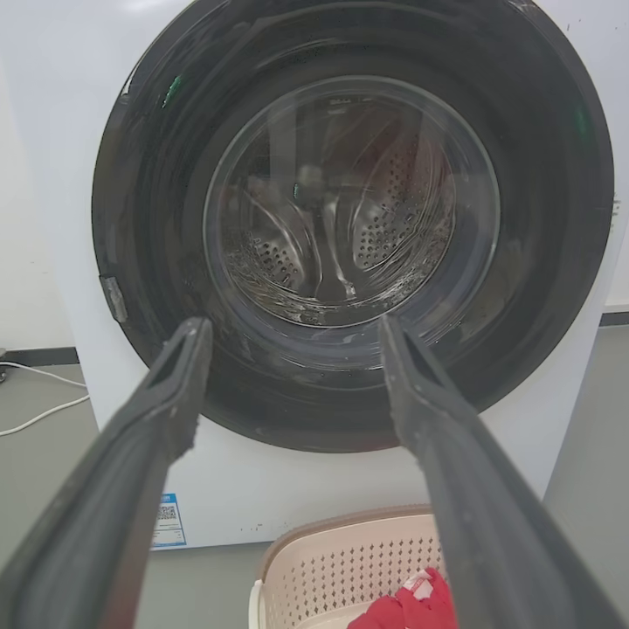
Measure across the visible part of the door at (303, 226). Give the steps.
Real size ≈ 48.9 cm
Endpoints: (92, 226), (610, 226)
Size in the image = 610 - 92 = 518 px
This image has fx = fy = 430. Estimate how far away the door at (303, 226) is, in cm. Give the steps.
Distance from the camera = focal length * real size / size in the image = 430 * 48.9 / 518 = 40.6 cm
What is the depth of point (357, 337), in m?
0.53
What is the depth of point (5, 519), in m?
0.72
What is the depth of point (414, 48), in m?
0.35
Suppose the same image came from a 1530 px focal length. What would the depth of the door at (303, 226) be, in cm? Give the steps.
Distance from the camera = focal length * real size / size in the image = 1530 * 48.9 / 518 = 144.4 cm
